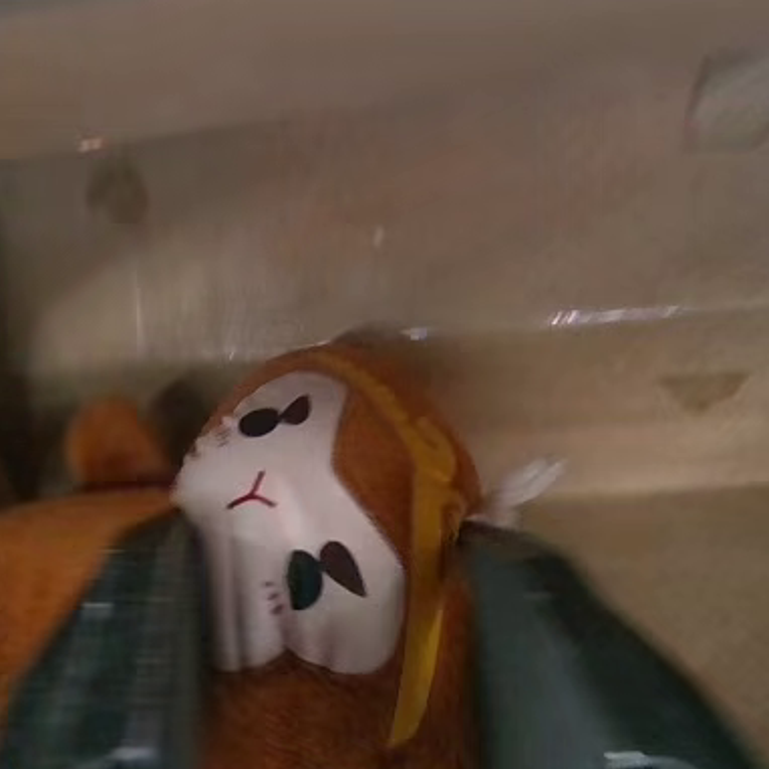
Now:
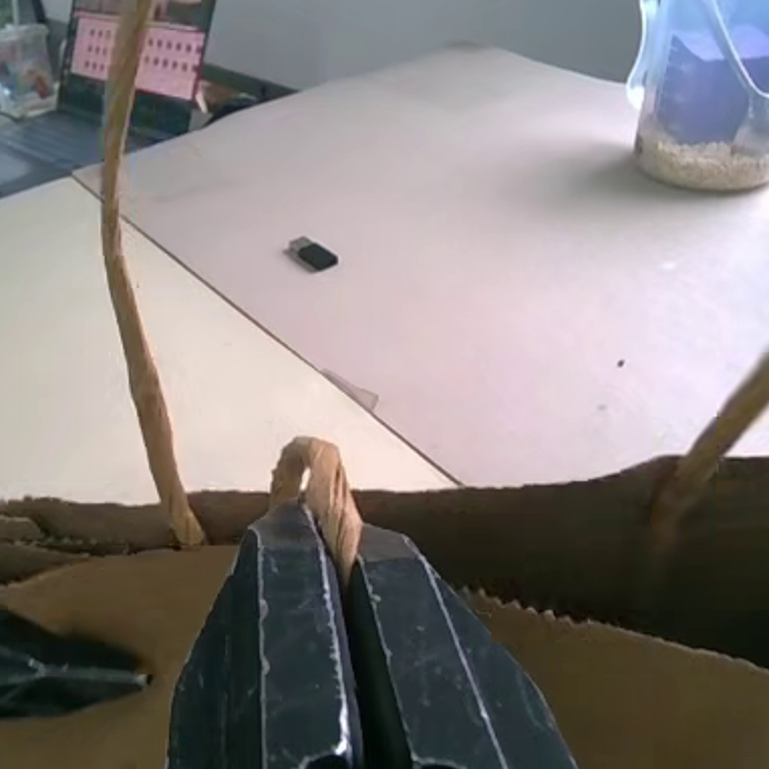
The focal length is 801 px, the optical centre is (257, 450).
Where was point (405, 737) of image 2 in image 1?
on the gripper
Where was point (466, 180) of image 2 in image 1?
out of view
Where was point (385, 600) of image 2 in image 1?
on the gripper
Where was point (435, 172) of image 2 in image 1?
out of view
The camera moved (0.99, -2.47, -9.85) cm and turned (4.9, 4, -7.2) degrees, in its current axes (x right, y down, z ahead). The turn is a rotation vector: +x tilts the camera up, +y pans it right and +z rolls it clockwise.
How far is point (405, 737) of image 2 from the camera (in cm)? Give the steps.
Match in image 1: it moves with the camera, so can't triangulate
Estimated depth ≈ 6.0 cm
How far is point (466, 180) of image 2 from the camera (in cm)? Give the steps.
Match in image 1: out of view, so can't triangulate
Estimated depth ≈ 51.3 cm
